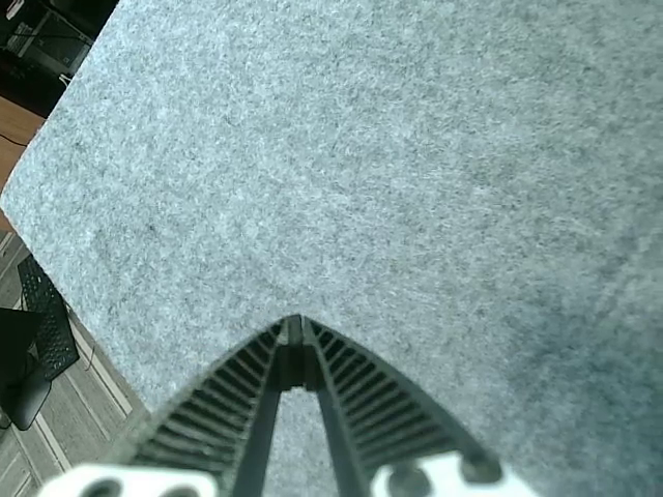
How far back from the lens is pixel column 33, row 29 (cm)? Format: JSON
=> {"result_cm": 133.9}
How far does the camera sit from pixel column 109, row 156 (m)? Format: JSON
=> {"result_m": 0.321}
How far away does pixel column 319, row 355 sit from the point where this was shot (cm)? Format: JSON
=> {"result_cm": 11.3}
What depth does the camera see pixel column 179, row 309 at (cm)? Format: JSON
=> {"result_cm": 26.4}
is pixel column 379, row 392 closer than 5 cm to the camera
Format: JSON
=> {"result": false}
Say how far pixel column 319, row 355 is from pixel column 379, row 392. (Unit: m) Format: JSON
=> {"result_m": 0.020}
